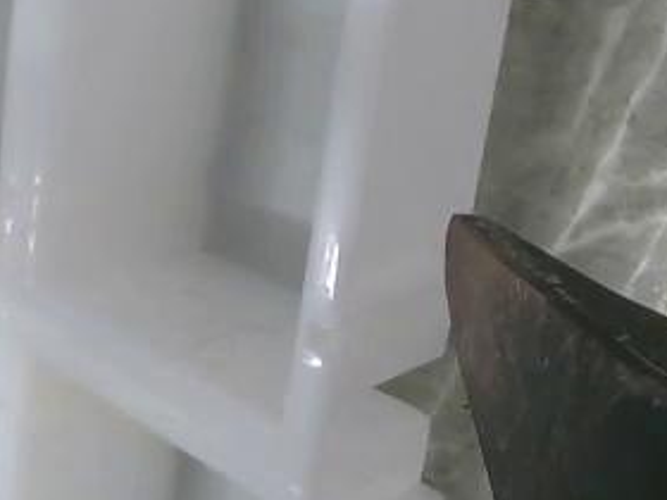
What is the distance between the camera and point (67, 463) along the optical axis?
12.53 inches

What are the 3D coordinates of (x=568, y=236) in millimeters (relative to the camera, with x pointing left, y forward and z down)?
(-62, 264, -4)

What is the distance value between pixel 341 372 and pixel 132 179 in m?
0.116

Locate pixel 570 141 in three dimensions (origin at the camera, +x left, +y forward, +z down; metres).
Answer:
(-0.062, 0.258, -0.030)

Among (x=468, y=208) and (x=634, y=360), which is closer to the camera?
(x=634, y=360)

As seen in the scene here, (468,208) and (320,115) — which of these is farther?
(320,115)

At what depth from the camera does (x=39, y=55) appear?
0.266 m

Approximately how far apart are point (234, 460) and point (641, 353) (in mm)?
161

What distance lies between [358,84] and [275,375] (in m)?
0.085

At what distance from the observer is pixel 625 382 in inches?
3.58

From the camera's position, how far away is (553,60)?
0.257 m

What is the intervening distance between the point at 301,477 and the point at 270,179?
0.393 ft

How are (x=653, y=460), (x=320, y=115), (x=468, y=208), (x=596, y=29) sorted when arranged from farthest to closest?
(x=320, y=115) > (x=468, y=208) > (x=596, y=29) > (x=653, y=460)

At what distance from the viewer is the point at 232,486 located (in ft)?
1.156

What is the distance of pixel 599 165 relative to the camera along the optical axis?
0.255m

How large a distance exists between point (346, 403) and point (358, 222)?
0.156 ft

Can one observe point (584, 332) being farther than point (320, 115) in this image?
No

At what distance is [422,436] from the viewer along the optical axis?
11.64 inches

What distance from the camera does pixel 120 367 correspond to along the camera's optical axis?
10.19 inches

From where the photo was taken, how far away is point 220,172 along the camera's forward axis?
332 millimetres

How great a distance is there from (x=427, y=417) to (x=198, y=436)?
8.2cm

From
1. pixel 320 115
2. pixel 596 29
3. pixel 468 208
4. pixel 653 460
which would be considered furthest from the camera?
pixel 320 115

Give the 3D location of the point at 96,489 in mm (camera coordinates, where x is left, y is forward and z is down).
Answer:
(84, 333, 83)
